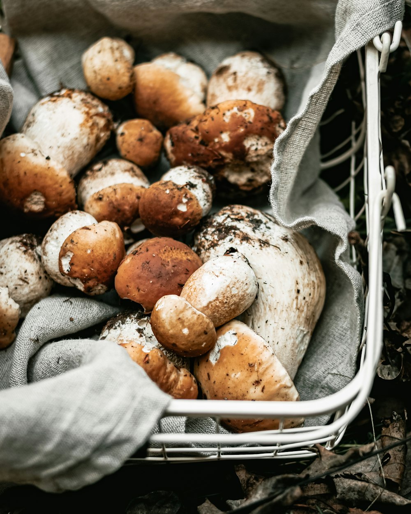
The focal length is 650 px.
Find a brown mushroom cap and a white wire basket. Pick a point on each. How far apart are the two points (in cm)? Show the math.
Brown mushroom cap: pixel (229, 142), depth ≈ 53.0 cm
White wire basket: pixel (371, 329), depth ≈ 40.6 cm
Gap across the image ≈ 16.3 cm
Depth gap = 53.0 − 40.6 = 12.4 cm
Straight-line distance = √(gap across the image² + depth gap²) = √(16.3² + 12.4²) = 20.5 cm
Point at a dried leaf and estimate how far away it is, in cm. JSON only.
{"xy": [393, 453], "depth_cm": 49.4}
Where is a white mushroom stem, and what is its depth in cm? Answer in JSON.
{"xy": [58, 240], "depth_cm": 50.2}
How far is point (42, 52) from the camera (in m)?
0.60
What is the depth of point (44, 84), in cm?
60.4
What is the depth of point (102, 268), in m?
0.49
